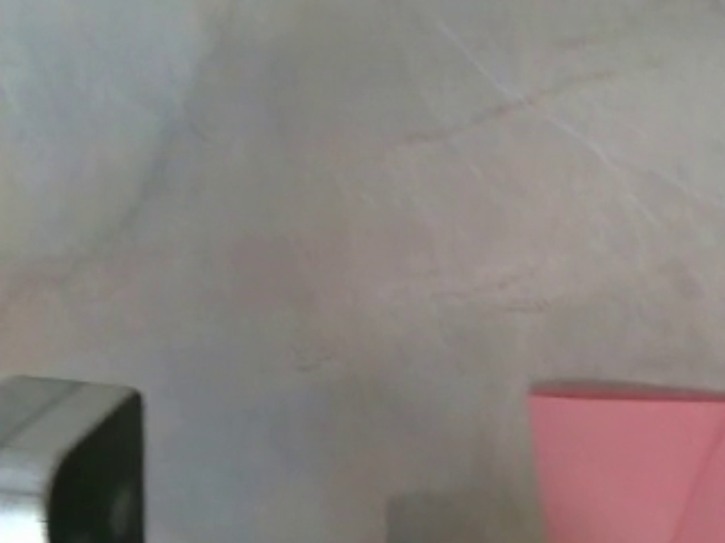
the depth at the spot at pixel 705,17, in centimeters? approximately 13.2 centimeters
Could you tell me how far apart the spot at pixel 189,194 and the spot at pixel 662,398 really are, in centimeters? approximately 14.7 centimeters
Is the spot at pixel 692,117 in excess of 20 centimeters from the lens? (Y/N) N
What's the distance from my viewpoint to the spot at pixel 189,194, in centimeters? approximately 24.9 centimeters
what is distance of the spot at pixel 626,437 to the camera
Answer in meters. approximately 0.152 meters
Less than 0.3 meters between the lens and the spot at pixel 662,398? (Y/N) Y
